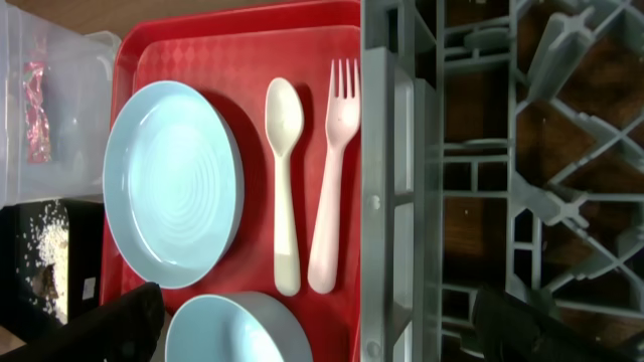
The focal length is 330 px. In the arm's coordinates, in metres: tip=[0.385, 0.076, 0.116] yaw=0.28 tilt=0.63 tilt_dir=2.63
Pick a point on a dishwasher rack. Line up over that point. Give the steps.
Dishwasher rack: at (406, 322)
Going straight down, the gripper lands at: (350, 277)
Error right in the image ≈ 0.016 m
Error up in the image ≈ -0.021 m
Image right, in the arm's axes = (cos(yaw), sin(yaw)) = (cos(0.28), sin(0.28)) = (0.961, 0.276)
Image up, in the arm's axes = (-sin(yaw), cos(yaw)) = (-0.276, 0.961)
Move = error right × image right + error up × image up = 0.016 × (0.961, 0.276) + (-0.021) × (-0.276, 0.961) = (0.021, -0.016) m
Goal = tip + move = (0.385, 0.076) + (0.021, -0.016) = (0.406, 0.060) m
Distance to move = √(0.021² + (-0.016)²) = 0.026 m
Already lined up (within 0.02 m)? 0.026 ≥ 0.02, so no
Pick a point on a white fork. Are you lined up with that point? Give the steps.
White fork: at (343, 111)
Going straight down, the gripper lands at: (350, 277)
Error right in the image ≈ -0.040 m
Error up in the image ≈ 0.081 m
Image right, in the arm's axes = (cos(yaw), sin(yaw)) = (cos(0.28), sin(0.28)) = (0.961, 0.276)
Image up, in the arm's axes = (-sin(yaw), cos(yaw)) = (-0.276, 0.961)
Move = error right × image right + error up × image up = -0.040 × (0.961, 0.276) + 0.081 × (-0.276, 0.961) = (-0.061, 0.067) m
Goal = tip + move = (0.385, 0.076) + (-0.061, 0.067) = (0.324, 0.143) m
Distance to move = √((-0.061)² + 0.067²) = 0.091 m
Lined up (within 0.02 m)? 0.091 ≥ 0.02, so no
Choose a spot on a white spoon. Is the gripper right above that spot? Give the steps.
White spoon: at (285, 115)
Going straight down, the gripper lands at: (350, 277)
Error right in the image ≈ -0.086 m
Error up in the image ≈ 0.082 m
Image right, in the arm's axes = (cos(yaw), sin(yaw)) = (cos(0.28), sin(0.28)) = (0.961, 0.276)
Image up, in the arm's axes = (-sin(yaw), cos(yaw)) = (-0.276, 0.961)
Move = error right × image right + error up × image up = -0.086 × (0.961, 0.276) + 0.082 × (-0.276, 0.961) = (-0.105, 0.055) m
Goal = tip + move = (0.385, 0.076) + (-0.105, 0.055) = (0.280, 0.131) m
Distance to move = √((-0.105)² + 0.055²) = 0.119 m
Lined up (within 0.02 m)? 0.119 ≥ 0.02, so no
